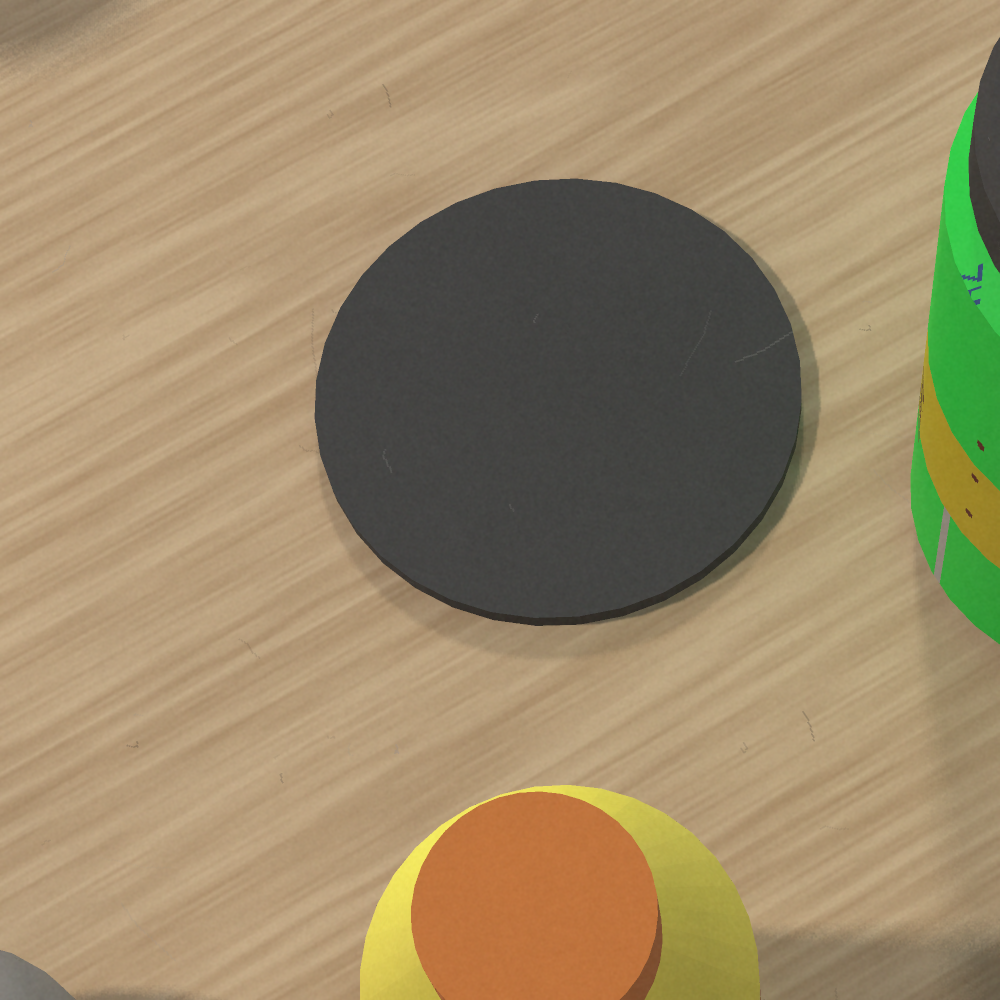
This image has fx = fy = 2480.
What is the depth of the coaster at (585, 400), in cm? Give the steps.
Physical span ~ 8.9 cm
Edge pixels: (315, 413), (800, 391)
Span in the image = sqrt((800 - 315)**2 + (413 - 391)**2) = 485 px
Distance from the camera = focal length * physical span / span in the image = 2480 * 8.9 / 485 = 45.5 cm
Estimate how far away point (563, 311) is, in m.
0.460
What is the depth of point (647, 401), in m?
0.451
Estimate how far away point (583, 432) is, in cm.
45.0
